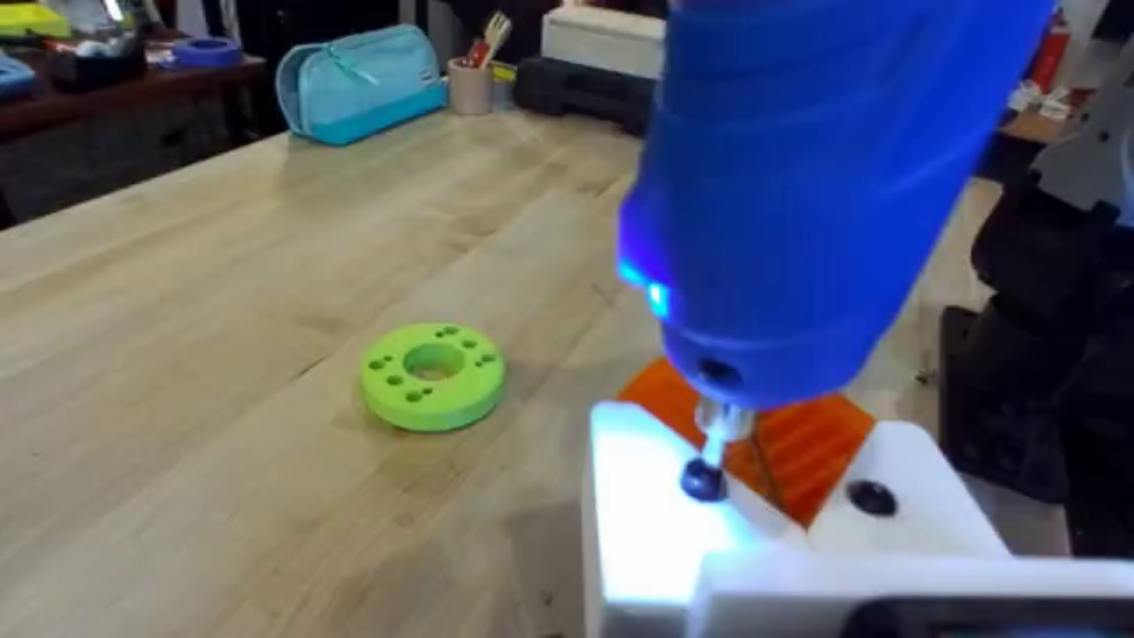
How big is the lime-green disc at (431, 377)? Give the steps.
Real span ≈ 8.7 cm
Edges: (360, 377), (504, 377)
Apparent span = 504 − 360 = 144 px
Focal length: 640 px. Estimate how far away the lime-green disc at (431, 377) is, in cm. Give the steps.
Depth = focal length × real span / apparent span = 640 × 8.7 / 144 = 38.7 cm
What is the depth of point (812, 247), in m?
0.088
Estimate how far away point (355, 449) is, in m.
0.371
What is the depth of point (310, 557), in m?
0.314
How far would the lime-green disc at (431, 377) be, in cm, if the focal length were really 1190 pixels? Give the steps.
Depth = focal length × real span / apparent span = 1190 × 8.7 / 144 = 71.9 cm
